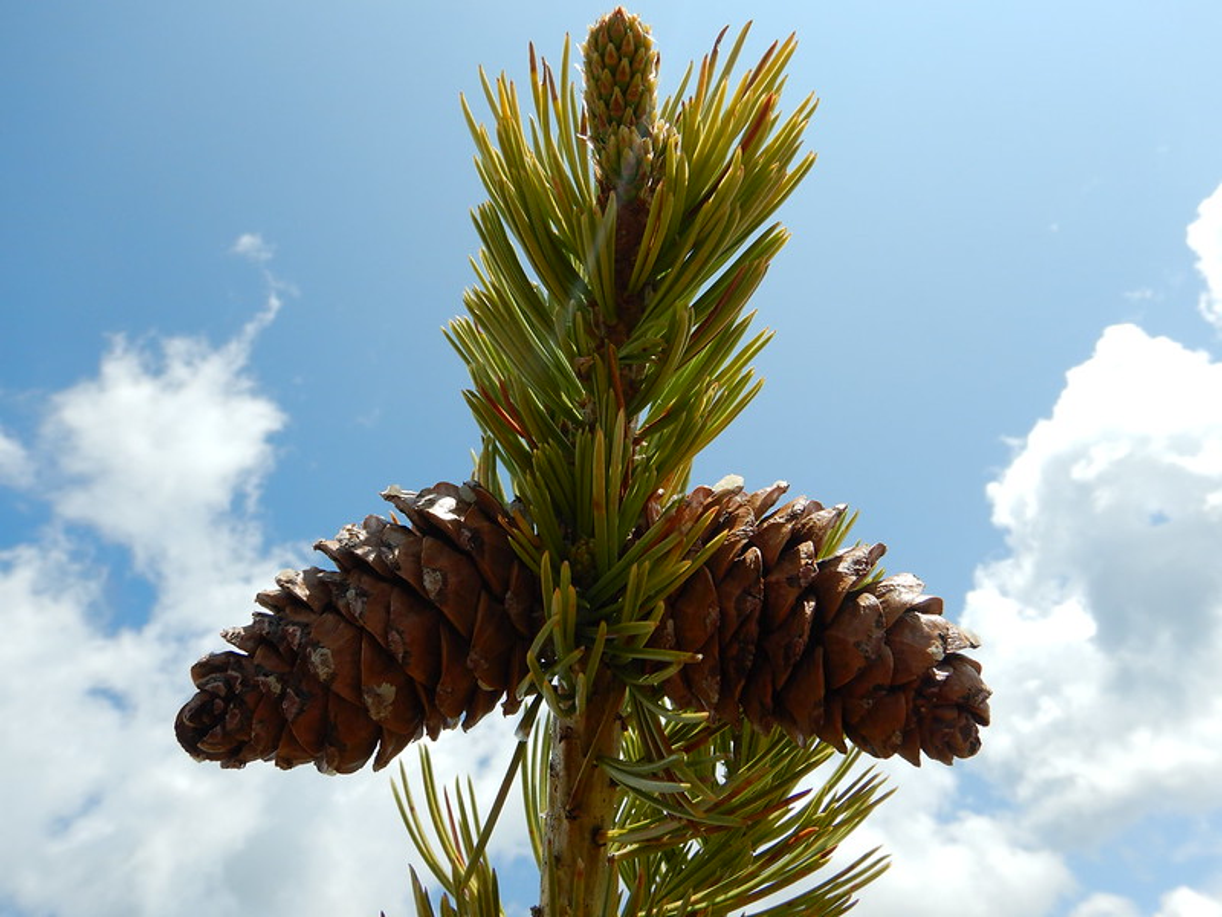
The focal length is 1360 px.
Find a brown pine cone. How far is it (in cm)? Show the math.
Pixel: (373, 642)
Edges: (190, 752), (517, 557)
Apparent span = sqrt((517 - 190)^2 + (752 - 557)^2) = 381 px
Physical span: about 9.5 cm
Distance from the camera = focal length * physical span / apparent span = 1360 * 9.5 / 381 = 33.9 cm
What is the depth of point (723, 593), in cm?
35.2
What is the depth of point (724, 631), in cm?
35.2
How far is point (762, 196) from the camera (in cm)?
39.1
